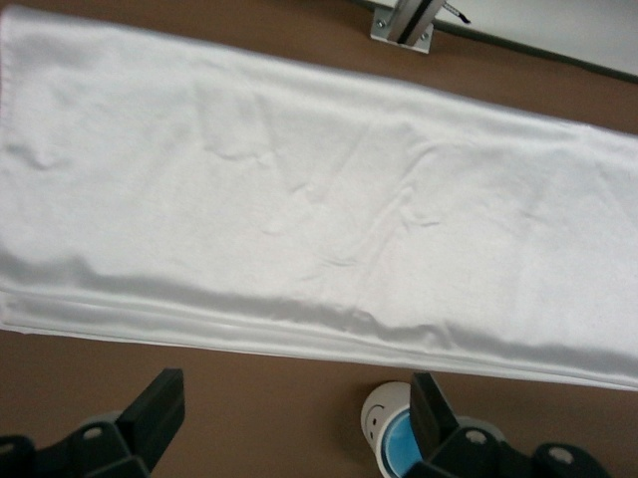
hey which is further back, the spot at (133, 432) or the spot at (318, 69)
The spot at (318, 69)

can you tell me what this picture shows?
a long white cloth is laid out on a brown surface, with black gripper fingers and a white cup with a blue inside at the bottom edge.

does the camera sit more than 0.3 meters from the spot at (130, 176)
Yes

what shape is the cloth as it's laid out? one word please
rectangular

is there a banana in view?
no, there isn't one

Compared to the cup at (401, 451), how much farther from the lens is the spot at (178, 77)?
0.070 meters

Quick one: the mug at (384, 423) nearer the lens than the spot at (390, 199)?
Yes

